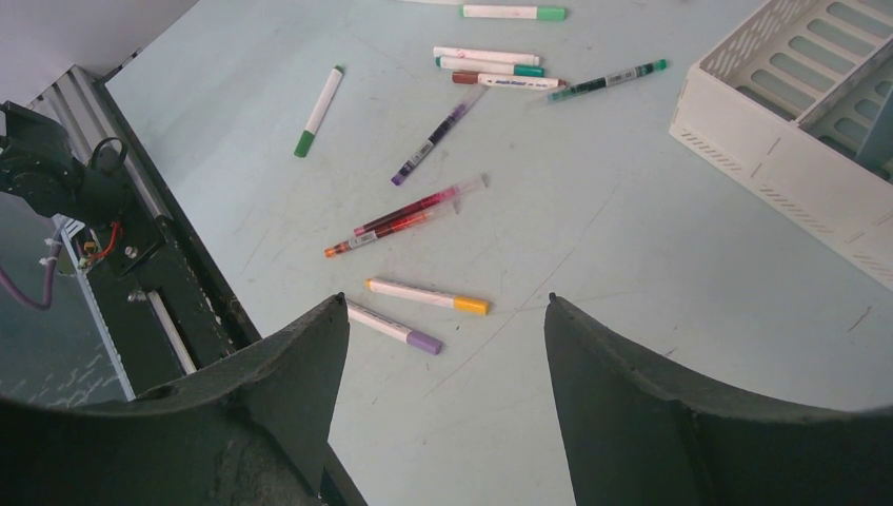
* **forward gap from the jaw tips along the gripper's axis to the purple-capped marker at (x=361, y=315):** 0.15 metres
* **the purple-capped marker at (x=361, y=315) lateral position vs fingertips:** left 0.08 metres
